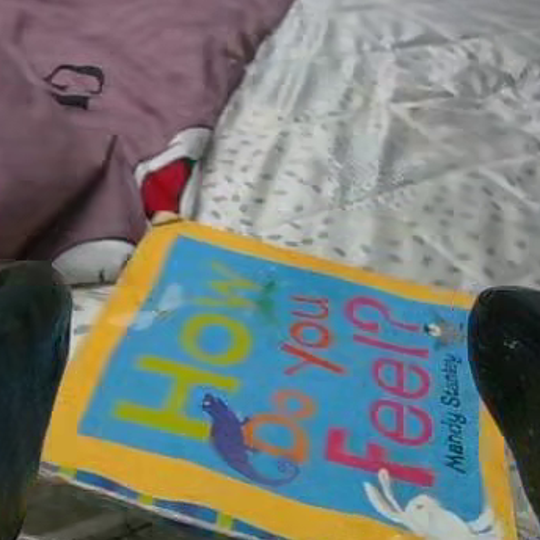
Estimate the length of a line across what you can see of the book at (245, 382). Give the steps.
Actual size ≈ 18.6 cm
Edges: (88, 334), (506, 464)
Apparent size = √((506 − 88)² + (464 − 334)²) = 438 px
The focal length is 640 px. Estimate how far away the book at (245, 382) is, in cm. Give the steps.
Distance from the camera = focal length × actual size / apparent size = 640 × 18.6 / 438 = 27.2 cm
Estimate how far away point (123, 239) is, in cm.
34.1
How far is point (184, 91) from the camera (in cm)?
43.4
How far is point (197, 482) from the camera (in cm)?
23.8
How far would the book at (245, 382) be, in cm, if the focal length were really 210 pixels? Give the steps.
Distance from the camera = focal length × actual size / apparent size = 210 × 18.6 / 438 = 8.9 cm
